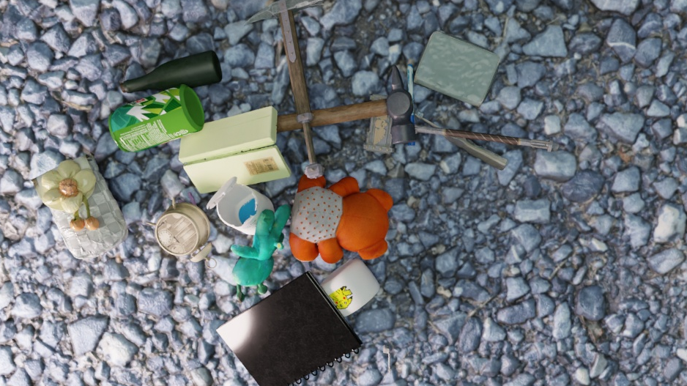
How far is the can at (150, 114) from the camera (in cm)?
115.1
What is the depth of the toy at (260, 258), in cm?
116.9
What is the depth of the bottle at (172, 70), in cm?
116.3
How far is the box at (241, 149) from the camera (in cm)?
115.4
